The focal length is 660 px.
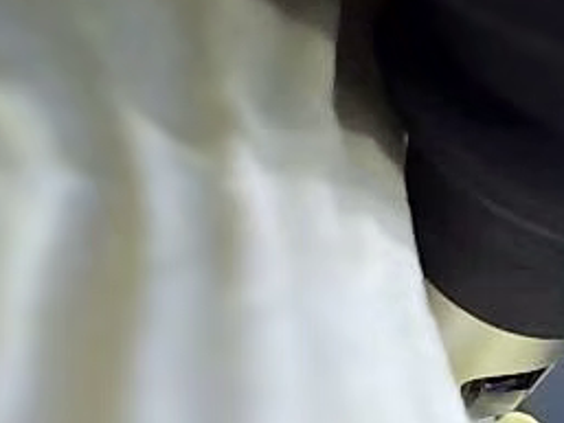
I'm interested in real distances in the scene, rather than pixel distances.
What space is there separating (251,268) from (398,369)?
1.6 centimetres

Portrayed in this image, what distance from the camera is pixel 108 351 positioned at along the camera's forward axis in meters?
0.061

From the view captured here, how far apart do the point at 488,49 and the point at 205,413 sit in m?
0.045

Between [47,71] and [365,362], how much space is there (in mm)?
41

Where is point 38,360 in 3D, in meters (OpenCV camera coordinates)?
(-0.020, 0.012, 0.059)

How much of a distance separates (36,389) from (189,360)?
0.040 ft

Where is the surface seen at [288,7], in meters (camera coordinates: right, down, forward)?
(0.001, -0.023, 0.076)

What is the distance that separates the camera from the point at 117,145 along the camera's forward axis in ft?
0.212

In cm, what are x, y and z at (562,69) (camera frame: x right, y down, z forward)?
(2.8, -1.4, 6.2)

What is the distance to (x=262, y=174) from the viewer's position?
0.066 m

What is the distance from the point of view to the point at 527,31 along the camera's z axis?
6.1 centimetres

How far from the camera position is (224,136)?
0.067 metres

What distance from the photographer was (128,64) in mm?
70

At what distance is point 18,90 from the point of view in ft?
0.216

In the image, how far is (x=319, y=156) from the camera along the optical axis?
69 mm

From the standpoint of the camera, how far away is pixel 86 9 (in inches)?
2.83

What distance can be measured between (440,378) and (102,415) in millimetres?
30
